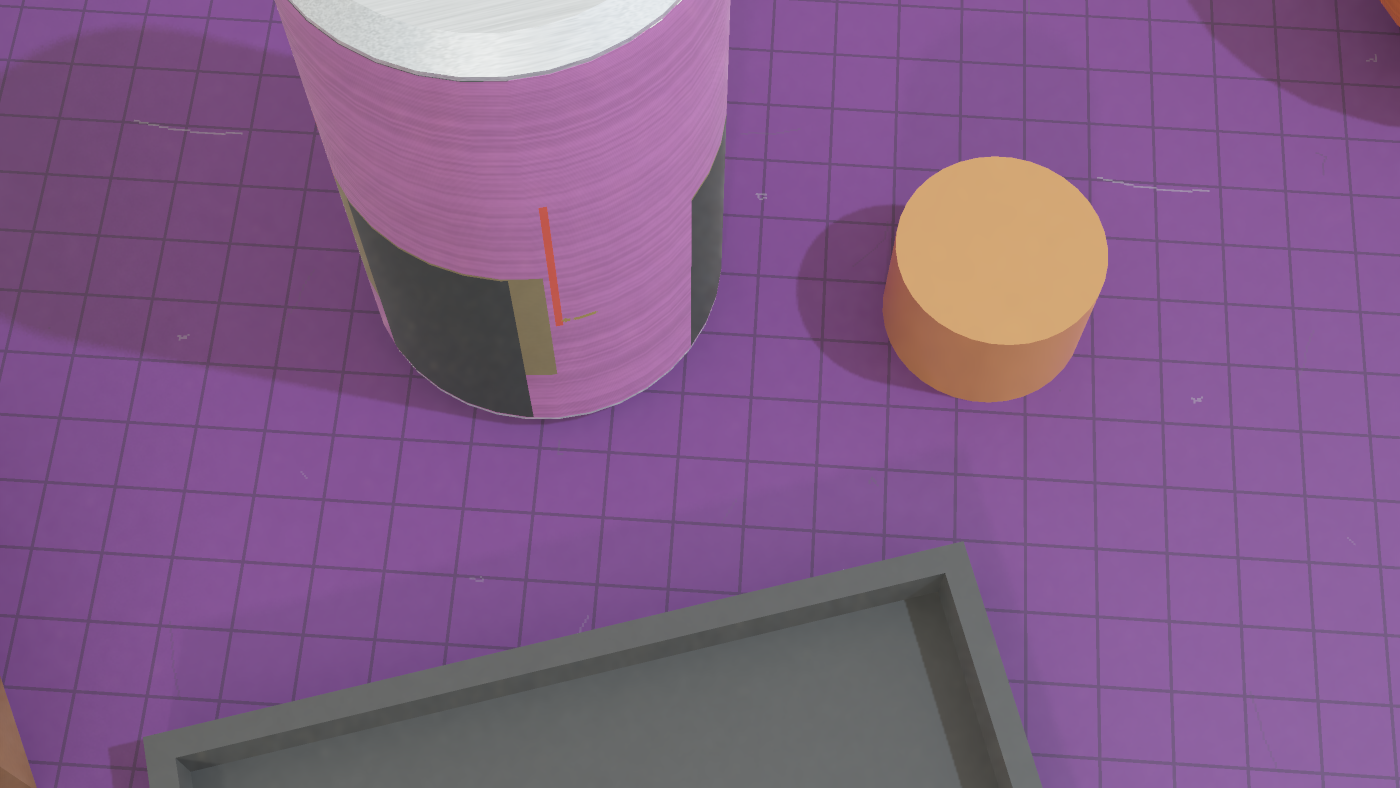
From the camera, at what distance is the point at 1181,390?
0.360 m

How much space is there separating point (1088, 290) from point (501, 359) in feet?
0.340

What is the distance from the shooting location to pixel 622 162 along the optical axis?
27.8 cm

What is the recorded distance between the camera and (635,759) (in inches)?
12.95

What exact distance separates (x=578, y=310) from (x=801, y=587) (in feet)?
0.203

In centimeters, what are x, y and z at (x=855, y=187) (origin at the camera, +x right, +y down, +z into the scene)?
(3.0, -4.0, 37.7)

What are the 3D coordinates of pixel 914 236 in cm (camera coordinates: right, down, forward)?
(3.8, -2.8, 34.4)

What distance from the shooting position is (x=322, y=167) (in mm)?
378

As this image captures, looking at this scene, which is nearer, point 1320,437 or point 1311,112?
point 1320,437

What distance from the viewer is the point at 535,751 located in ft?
1.081

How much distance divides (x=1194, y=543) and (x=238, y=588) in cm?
17.2

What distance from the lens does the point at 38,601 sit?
1.124ft

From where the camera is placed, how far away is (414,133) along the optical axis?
0.264 metres

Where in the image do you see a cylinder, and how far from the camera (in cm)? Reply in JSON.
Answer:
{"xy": [993, 278], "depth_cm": 34.1}

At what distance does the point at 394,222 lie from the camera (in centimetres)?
29.5

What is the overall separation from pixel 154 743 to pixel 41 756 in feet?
0.088

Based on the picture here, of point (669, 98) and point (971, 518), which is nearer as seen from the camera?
point (669, 98)

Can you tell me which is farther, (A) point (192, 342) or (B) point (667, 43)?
(A) point (192, 342)
